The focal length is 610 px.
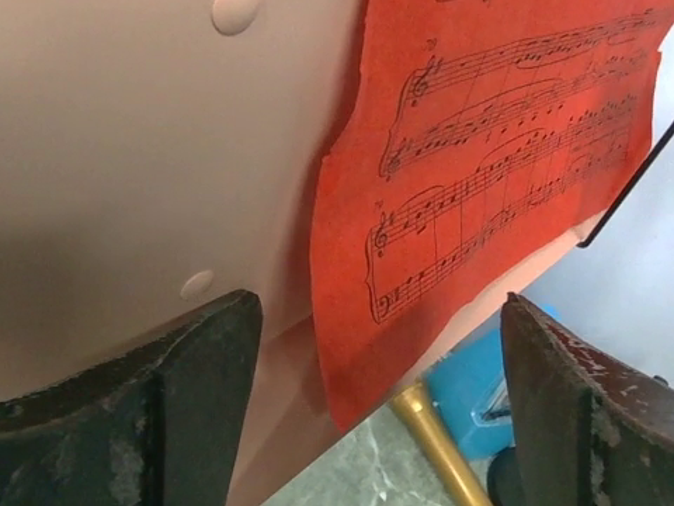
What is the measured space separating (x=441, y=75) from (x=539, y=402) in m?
0.075

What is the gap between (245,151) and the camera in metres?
0.115

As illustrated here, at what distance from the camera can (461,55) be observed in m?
0.137

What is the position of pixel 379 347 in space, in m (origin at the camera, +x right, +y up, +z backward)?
(0.013, -0.027, -0.177)

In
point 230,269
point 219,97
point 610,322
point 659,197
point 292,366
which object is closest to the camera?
point 219,97

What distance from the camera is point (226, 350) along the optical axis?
12.4cm

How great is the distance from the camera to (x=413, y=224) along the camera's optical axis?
6.40 inches

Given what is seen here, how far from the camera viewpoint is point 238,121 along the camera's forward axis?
11.0cm

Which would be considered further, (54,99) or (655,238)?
(655,238)

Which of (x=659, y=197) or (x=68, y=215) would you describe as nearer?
(x=68, y=215)

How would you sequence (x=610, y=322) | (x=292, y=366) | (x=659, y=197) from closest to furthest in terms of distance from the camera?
(x=292, y=366) < (x=659, y=197) < (x=610, y=322)

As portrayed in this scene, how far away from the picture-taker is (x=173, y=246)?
0.117 metres

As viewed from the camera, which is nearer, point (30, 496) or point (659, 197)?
point (30, 496)

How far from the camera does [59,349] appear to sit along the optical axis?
0.372 ft

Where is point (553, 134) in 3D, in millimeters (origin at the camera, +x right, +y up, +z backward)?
(74, 41, -199)

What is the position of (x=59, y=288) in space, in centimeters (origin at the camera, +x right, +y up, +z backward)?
(-4.5, -0.6, -10.5)

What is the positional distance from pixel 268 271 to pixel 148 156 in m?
0.049

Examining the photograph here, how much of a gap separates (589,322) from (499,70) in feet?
1.987

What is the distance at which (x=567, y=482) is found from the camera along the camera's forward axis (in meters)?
0.085

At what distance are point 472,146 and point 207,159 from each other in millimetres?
83

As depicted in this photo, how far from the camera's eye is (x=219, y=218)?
4.78 inches

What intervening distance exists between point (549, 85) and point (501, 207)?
42 millimetres

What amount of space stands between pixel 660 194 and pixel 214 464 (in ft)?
1.899
